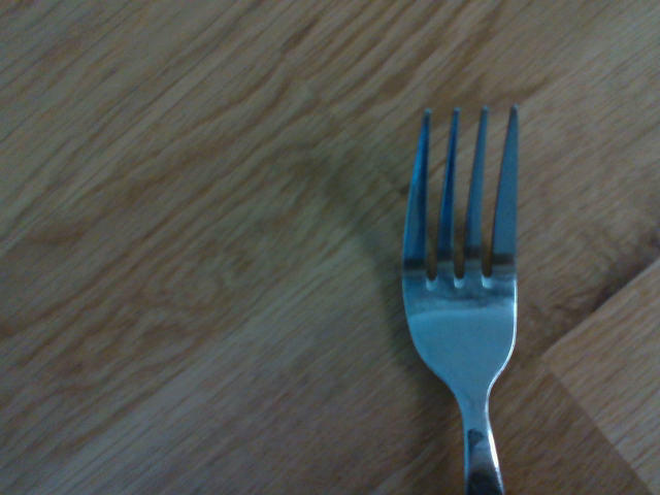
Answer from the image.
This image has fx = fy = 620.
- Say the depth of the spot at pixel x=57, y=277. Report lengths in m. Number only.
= 0.157
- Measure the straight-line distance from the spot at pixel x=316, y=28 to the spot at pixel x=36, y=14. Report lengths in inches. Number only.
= 2.9
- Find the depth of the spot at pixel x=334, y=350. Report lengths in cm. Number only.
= 15.3
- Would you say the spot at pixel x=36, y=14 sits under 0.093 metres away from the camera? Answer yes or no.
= no
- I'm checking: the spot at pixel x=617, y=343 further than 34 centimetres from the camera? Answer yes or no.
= no
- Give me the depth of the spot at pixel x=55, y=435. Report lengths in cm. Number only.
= 15.2
